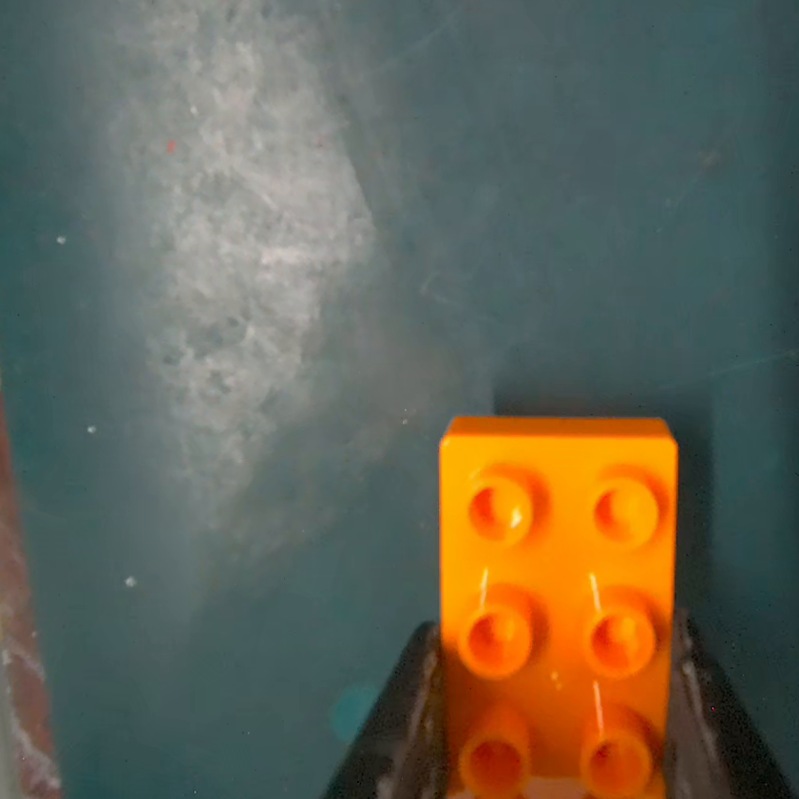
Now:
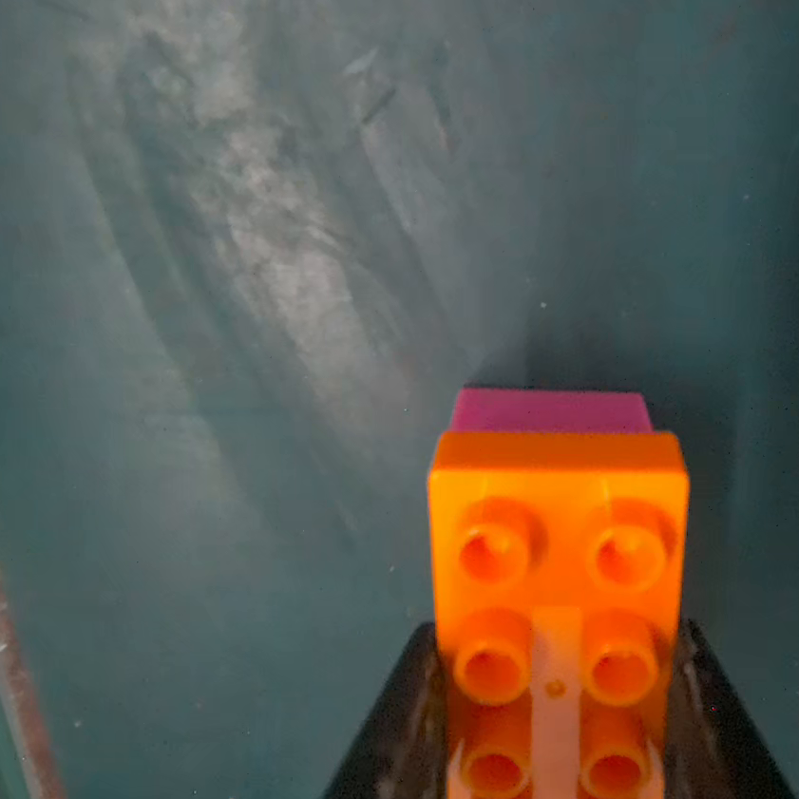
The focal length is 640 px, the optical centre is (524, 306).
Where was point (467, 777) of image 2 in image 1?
moved
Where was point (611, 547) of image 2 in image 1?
moved
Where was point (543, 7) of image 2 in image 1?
out of view
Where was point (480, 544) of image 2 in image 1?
moved
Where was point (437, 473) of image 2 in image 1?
moved
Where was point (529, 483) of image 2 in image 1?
moved
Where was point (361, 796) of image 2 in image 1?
on the gripper
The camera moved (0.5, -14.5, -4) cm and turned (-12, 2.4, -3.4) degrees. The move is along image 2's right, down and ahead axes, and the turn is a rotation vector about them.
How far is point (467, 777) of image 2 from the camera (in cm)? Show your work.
Same point in image 1: it moved, so can't triangulate
Estimated depth ≈ 7.9 cm
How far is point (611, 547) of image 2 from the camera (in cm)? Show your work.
Same point in image 1: it moved, so can't triangulate
Estimated depth ≈ 7.8 cm
